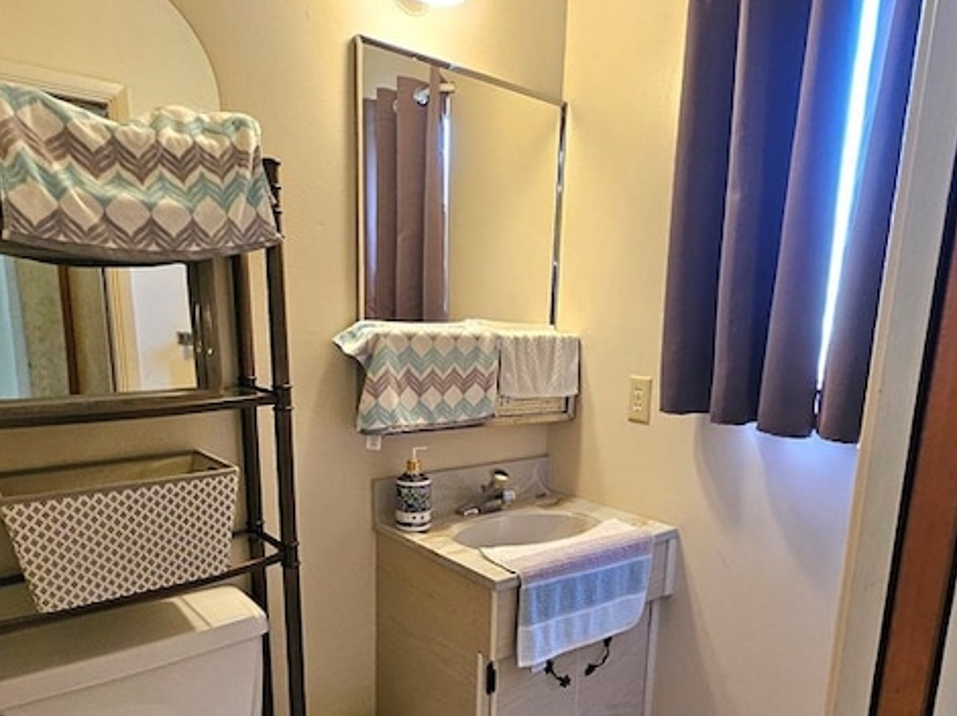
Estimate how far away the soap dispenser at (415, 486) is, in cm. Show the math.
Opposite edges: (413, 451), (413, 533)
Actual size ≈ 20.8 cm
Size in the image = 533 - 451 = 82 px
Focal length ≈ 700 px
Distance = focal length · actual size / size in the image = 700 · 20.8 / 82 = 177.6 cm
